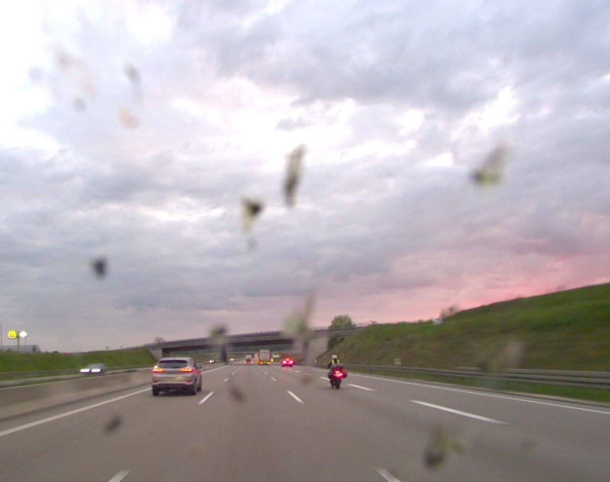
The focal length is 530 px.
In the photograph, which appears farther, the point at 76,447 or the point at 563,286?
the point at 563,286

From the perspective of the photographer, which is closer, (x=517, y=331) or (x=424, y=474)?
(x=424, y=474)

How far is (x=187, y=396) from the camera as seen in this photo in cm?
1911

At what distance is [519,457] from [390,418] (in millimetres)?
5442

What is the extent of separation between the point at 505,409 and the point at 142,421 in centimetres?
1024

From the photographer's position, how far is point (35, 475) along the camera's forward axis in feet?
21.0

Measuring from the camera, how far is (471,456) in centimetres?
813

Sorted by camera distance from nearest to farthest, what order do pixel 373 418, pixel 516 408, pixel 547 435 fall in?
pixel 547 435
pixel 373 418
pixel 516 408

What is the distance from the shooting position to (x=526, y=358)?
29963 mm

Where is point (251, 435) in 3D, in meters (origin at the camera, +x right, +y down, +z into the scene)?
(-1.11, 3.90, 10.21)

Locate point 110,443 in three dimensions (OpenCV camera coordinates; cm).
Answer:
(-376, 378, 929)

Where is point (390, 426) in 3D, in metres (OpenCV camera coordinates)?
(1.89, 4.10, 11.59)

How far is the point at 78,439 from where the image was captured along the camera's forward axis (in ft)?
31.5

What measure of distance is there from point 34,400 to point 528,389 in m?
18.9

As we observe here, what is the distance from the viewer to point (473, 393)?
2219 centimetres

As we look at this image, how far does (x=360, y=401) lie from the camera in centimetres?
1833

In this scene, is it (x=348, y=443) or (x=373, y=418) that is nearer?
(x=348, y=443)

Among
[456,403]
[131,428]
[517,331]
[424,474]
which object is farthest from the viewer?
[517,331]

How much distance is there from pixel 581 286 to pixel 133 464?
5936 cm

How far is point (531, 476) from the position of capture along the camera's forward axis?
672 centimetres

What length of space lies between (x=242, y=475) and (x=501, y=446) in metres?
4.82

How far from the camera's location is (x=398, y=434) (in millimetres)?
10473

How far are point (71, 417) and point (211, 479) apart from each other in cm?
920
